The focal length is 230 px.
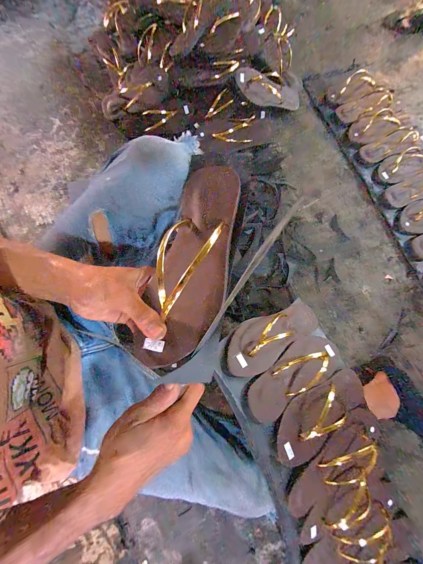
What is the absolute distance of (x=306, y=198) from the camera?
71.9 centimetres

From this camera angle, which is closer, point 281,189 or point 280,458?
point 280,458

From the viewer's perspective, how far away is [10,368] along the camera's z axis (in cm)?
23.2

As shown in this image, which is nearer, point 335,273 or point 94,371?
point 94,371

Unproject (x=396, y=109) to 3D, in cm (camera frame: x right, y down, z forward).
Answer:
(63.2, -59.1, 78.9)

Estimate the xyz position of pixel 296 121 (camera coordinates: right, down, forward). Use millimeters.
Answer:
(278, -527, 756)

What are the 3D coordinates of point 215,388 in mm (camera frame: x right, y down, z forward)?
(8, 193, 420)

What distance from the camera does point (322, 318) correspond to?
2.094 feet

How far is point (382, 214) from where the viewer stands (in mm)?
707

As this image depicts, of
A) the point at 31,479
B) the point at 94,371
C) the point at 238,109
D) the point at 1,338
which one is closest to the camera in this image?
the point at 1,338

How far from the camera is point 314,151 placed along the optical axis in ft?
2.419

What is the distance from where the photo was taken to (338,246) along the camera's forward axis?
2.255ft

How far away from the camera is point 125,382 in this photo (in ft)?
1.342

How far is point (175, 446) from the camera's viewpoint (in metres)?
0.253

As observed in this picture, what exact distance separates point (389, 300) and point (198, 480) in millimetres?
647

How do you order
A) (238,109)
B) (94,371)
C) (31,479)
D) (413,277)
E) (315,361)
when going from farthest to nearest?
1. (238,109)
2. (413,277)
3. (315,361)
4. (94,371)
5. (31,479)

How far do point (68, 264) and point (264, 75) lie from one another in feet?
2.775

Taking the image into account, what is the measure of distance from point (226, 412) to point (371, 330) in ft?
1.580

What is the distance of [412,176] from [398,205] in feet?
0.365

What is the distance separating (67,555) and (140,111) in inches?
47.53

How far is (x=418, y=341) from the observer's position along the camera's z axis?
628 mm

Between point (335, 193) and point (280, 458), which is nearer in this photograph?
point (280, 458)

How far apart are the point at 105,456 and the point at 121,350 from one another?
0.660 feet
